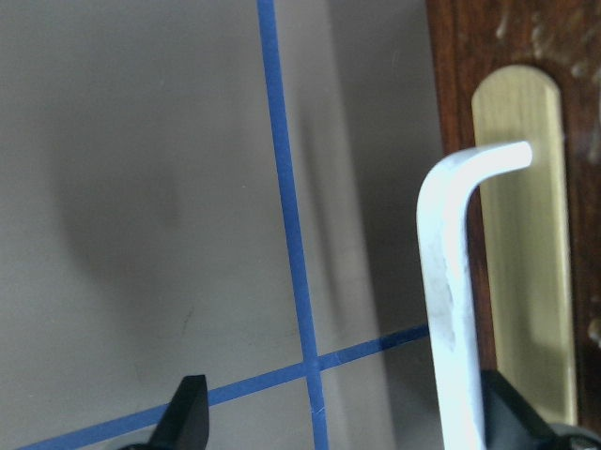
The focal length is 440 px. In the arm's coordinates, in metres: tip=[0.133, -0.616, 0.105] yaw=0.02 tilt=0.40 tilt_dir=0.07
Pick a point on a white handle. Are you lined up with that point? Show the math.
White handle: at (446, 281)
Where the gripper would land: (253, 308)
Offset right in the picture ≈ 0.021 m
Offset up in the picture ≈ 0.043 m
Picture right, in the arm's axes = (cos(yaw), sin(yaw)) = (cos(0.02), sin(0.02)) = (1.000, 0.020)
Picture up, in the arm's axes = (-sin(yaw), cos(yaw)) = (-0.020, 1.000)
Move = offset right * picture right + offset up * picture up = 0.021 * (1.000, 0.020) + 0.043 * (-0.020, 1.000) = (0.020, 0.043) m
New position = tip + move = (0.133, -0.616) + (0.020, 0.043) = (0.153, -0.573) m
Distance to move = sqrt(0.020^2 + 0.043^2) = 0.047 m
Lined up (within 0.02 m)? 0.047 >= 0.02, so no
